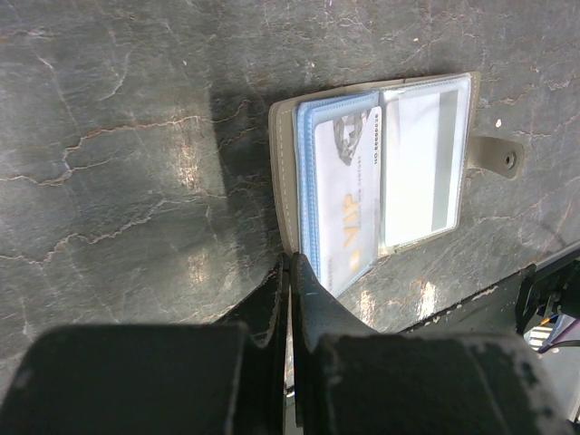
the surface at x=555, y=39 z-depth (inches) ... 10.7
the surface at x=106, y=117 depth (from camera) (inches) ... 4.8
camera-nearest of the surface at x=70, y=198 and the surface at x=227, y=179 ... surface at x=70, y=198
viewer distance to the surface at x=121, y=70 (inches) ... 4.7
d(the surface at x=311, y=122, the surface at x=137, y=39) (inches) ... 2.6
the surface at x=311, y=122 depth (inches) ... 5.3
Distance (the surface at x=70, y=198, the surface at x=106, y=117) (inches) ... 1.2
